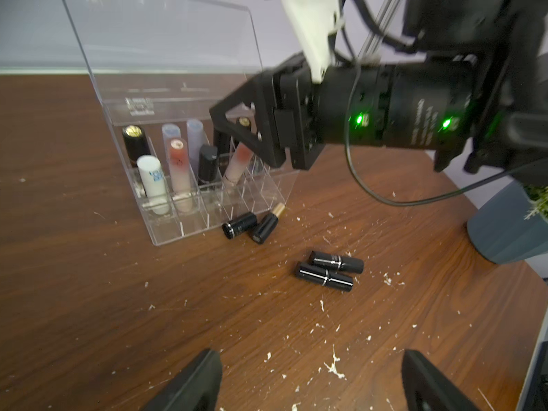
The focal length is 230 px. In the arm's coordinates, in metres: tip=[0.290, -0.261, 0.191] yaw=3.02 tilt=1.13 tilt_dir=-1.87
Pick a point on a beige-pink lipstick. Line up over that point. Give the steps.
Beige-pink lipstick: at (237, 165)
Going straight down, the gripper lands at: (246, 384)
Error right in the image ≈ -0.051 m
Error up in the image ≈ 0.178 m
Image right, in the arm's axes = (cos(yaw), sin(yaw)) = (cos(3.02), sin(3.02)) = (-0.993, 0.121)
Image up, in the arm's axes = (-sin(yaw), cos(yaw)) = (-0.121, -0.993)
Move = error right × image right + error up × image up = -0.051 × (-0.993, 0.121) + 0.178 × (-0.121, -0.993) = (0.029, -0.183) m
New position = tip + move = (0.290, -0.261) + (0.029, -0.183) = (0.319, -0.444) m
Distance to move = √(0.029² + (-0.183)²) = 0.185 m
Lined up already (within 0.02 m)? 0.185 ≥ 0.02, so no
